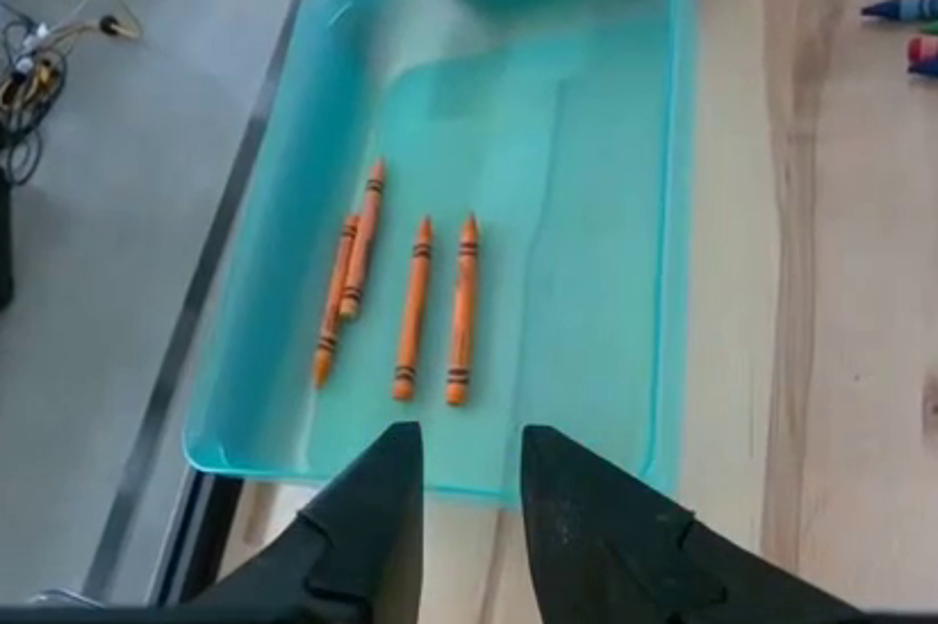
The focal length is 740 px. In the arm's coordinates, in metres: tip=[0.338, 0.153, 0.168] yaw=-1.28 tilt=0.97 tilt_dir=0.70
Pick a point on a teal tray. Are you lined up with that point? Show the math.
Teal tray: pixel (629, 210)
Where the gripper would land if lowered vertically: (707, 609)
Offset right in the picture ≈ -0.001 m
Offset up in the picture ≈ 0.158 m
Picture right, in the arm's axes = (cos(yaw), sin(yaw)) = (cos(-1.28), sin(-1.28)) = (0.287, -0.958)
Picture up, in the arm's axes = (-sin(yaw), cos(yaw)) = (0.958, 0.287)
Move = offset right * picture right + offset up * picture up = -0.001 * (0.287, -0.958) + 0.158 * (0.958, 0.287) = (0.151, 0.046) m
Target = tip + move = (0.338, 0.153) + (0.151, 0.046) = (0.489, 0.199) m
Length of the move = sqrt(0.151^2 + 0.046^2) = 0.158 m
Lined up (within 0.02 m)? 0.158 >= 0.02, so no
